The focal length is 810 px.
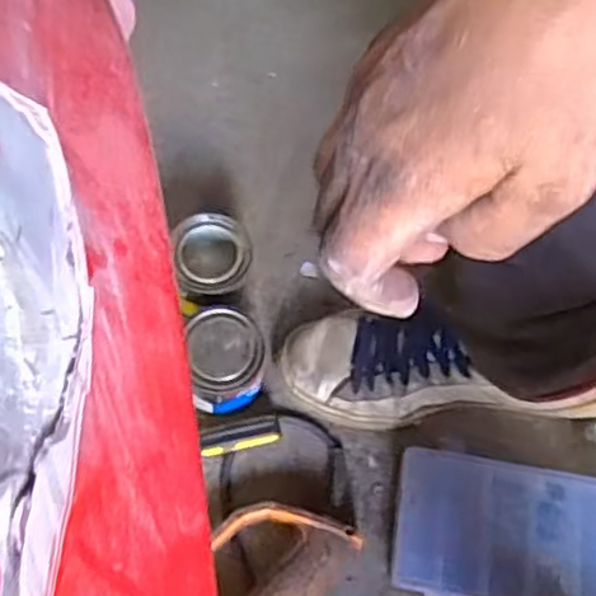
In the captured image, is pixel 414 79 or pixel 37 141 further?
pixel 414 79

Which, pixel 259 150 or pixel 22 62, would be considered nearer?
pixel 22 62

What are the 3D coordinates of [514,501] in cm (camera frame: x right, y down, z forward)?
(16.8, 15.9, 67.6)

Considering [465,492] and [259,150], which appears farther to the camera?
[259,150]

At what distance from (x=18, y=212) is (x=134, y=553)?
83mm

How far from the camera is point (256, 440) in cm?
68.0

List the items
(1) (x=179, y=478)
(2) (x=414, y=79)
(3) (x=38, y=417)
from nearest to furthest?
1. (3) (x=38, y=417)
2. (1) (x=179, y=478)
3. (2) (x=414, y=79)

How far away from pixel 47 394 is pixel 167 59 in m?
0.731

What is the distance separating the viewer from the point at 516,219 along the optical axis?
246mm

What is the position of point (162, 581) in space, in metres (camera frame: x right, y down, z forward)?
(-0.030, 0.063, 0.182)

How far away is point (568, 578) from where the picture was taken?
2.168ft

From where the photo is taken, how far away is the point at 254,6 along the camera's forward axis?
0.880 metres

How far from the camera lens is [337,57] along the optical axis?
0.855 metres

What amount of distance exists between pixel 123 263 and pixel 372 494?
0.526 m

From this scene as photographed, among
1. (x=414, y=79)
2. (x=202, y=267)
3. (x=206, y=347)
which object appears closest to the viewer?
(x=414, y=79)

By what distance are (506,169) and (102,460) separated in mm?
138

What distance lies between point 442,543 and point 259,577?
14.5 cm

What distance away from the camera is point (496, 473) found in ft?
2.227

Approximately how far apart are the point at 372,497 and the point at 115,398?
541 millimetres

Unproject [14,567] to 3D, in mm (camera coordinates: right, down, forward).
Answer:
(-52, 50, 148)

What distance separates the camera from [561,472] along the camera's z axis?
27.02 inches

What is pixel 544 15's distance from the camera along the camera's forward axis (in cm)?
22.0

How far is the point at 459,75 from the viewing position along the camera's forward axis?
234 mm
